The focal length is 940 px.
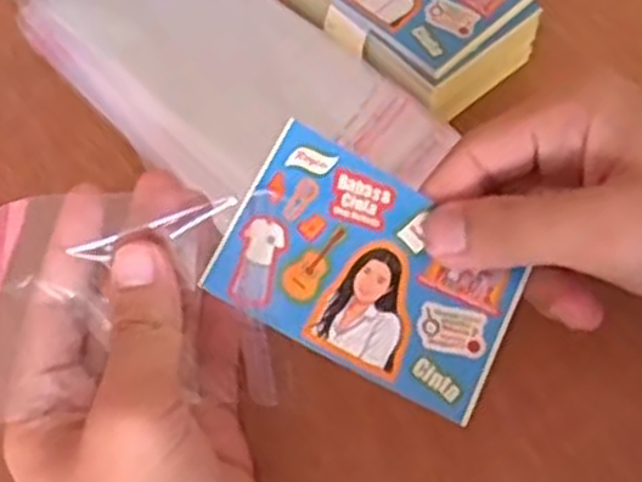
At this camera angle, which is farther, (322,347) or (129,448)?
(322,347)

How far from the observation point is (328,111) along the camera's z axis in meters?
0.373

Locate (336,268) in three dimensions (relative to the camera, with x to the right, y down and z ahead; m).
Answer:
(0.005, 0.008, 0.295)

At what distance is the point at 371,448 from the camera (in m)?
0.323

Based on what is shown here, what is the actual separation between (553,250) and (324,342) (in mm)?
74

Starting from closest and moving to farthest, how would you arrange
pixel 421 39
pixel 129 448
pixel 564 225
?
pixel 129 448
pixel 564 225
pixel 421 39

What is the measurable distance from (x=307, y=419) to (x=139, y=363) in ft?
0.278

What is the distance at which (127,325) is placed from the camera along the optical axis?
27.1cm

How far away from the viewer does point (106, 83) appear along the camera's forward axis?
1.280 feet

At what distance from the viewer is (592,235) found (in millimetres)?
272

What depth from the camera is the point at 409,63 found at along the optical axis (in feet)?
1.190

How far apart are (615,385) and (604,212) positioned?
3.72 inches

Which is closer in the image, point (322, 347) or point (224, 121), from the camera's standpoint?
point (322, 347)

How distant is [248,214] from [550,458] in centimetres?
13.3

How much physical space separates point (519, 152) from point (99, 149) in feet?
0.581

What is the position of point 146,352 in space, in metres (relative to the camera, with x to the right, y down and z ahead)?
(-0.049, 0.031, 0.265)

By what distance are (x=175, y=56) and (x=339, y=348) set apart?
162mm

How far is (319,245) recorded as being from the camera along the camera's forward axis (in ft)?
0.965

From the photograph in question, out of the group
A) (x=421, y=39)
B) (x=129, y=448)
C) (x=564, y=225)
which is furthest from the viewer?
(x=421, y=39)

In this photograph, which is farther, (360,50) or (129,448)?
(360,50)

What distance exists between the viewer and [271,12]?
0.397 m

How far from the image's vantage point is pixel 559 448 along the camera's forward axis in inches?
12.87

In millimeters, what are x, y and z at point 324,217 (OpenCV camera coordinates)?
(1, -8, 295)
